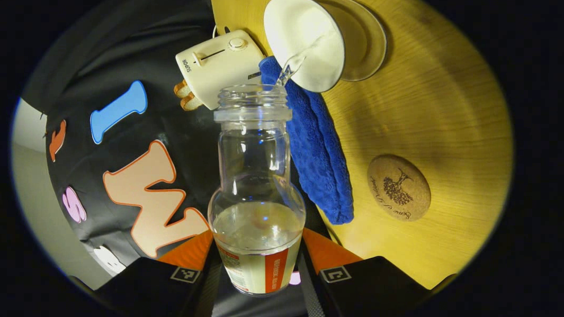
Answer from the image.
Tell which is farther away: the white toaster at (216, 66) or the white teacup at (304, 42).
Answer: the white toaster
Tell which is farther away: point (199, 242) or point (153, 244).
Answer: point (153, 244)
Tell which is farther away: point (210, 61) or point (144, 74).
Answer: point (144, 74)
